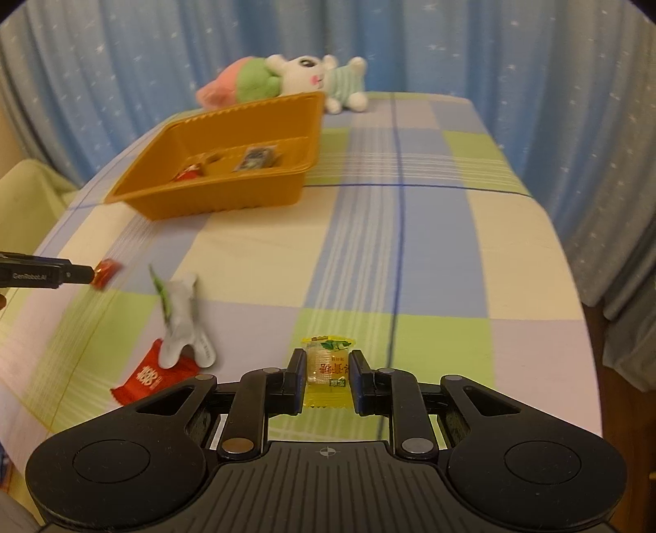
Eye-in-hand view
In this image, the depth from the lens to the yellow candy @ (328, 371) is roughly 13 centimetres.
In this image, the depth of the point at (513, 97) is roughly 59 centimetres.
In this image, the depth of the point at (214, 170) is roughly 41 centimetres.
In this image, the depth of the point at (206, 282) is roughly 28 centimetres.
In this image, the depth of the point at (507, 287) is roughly 23 centimetres.
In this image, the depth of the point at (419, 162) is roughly 37 centimetres.
